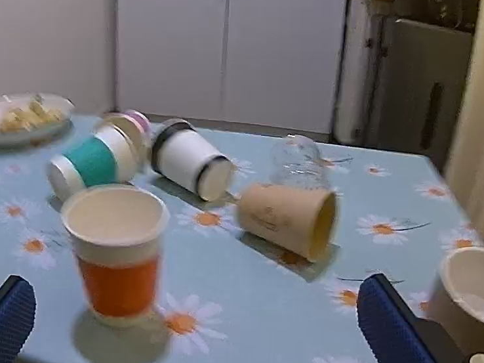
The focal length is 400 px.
> which direction does the tan cup at (290,218) need to be dragged to reach the teal-banded cup at (105,158), right or left?
left
> Is the tan cup at (290,218) too wide for the robot's fingers, which open to 29 mm? Yes or no?
yes
> Toward the teal-banded cup at (105,158), does the tan cup at (290,218) need to move up or down in the image?
up
